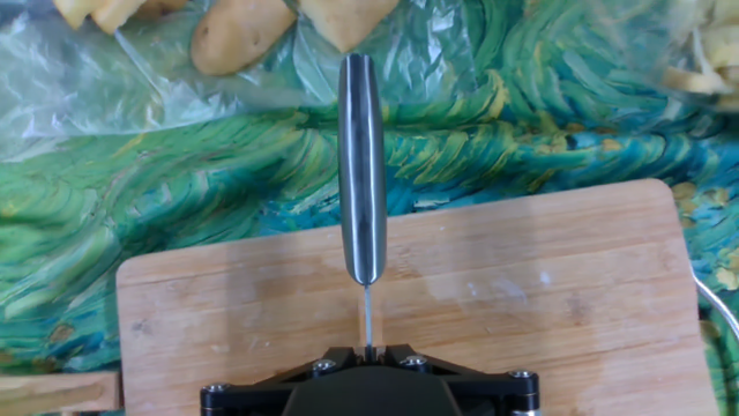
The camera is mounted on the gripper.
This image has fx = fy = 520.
(1) please estimate depth for the surface at 149,214
Roughly is fine.
Solution: 13 in
(2) In this picture, how far from the camera is the surface at 126,347? Roughly is fine.
Solution: 12 in
(3) Between the surface at 22,258 and the surface at 158,41, what's the distance? Roughly is fine.
Solution: 7 in
(4) Which one's nearer, the surface at 158,41 or the surface at 616,261?
Solution: The surface at 616,261
(5) How far into the scene is the surface at 22,258, counting from the camera? Roughly is fine.
Solution: 13 in
